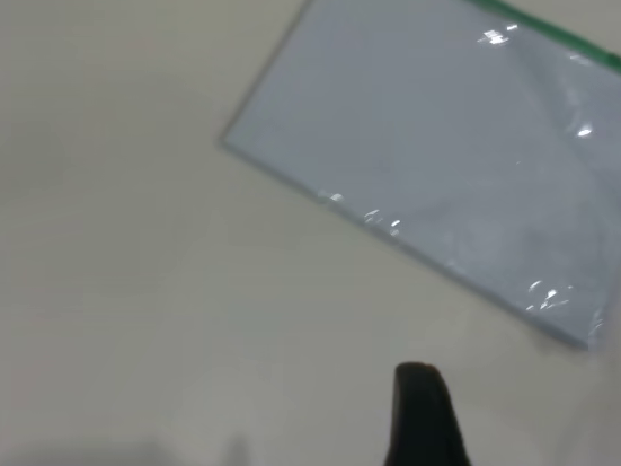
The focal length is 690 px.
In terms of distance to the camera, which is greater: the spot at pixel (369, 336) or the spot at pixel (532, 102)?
The spot at pixel (532, 102)
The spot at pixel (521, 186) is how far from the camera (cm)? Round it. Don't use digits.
Fifty-four centimetres
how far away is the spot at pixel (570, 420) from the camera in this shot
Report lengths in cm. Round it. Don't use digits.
Forty-nine centimetres
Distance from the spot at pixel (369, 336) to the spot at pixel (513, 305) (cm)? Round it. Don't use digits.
Eleven centimetres
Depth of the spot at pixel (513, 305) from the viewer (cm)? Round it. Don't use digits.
Fifty-one centimetres
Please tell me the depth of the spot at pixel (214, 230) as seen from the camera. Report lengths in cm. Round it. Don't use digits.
Forty-eight centimetres
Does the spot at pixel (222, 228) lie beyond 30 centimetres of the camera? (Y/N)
Y
